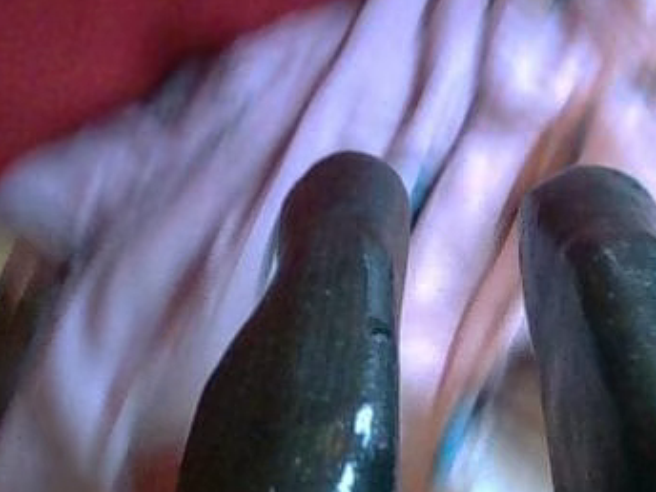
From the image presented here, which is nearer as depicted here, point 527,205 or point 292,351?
point 292,351

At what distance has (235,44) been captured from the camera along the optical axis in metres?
0.504

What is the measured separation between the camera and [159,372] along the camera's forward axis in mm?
386

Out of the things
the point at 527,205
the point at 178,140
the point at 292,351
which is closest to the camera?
the point at 292,351

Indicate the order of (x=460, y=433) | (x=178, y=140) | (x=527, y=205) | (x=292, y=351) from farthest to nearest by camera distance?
1. (x=178, y=140)
2. (x=460, y=433)
3. (x=527, y=205)
4. (x=292, y=351)

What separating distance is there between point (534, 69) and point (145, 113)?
0.280 metres

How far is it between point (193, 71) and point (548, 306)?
0.424 metres

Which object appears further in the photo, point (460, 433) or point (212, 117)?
point (212, 117)

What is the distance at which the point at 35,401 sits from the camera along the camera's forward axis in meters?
0.383

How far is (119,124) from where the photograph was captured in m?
0.434

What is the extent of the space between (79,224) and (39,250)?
23mm

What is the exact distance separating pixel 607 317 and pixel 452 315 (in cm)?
35.5

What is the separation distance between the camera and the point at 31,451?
380 millimetres

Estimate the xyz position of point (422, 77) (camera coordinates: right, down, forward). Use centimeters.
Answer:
(6.5, -11.6, 52.4)

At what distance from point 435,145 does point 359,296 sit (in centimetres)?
43.0

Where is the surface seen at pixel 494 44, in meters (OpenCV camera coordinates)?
(0.125, -0.151, 0.565)

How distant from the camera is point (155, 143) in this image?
0.433m

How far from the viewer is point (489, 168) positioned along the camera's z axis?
0.480 m

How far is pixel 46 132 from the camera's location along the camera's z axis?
0.393m

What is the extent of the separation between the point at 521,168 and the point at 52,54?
0.280m

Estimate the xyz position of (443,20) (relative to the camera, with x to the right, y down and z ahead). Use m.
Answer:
(0.086, -0.169, 0.565)

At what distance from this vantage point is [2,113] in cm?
34.3

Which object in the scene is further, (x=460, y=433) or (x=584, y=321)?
(x=460, y=433)
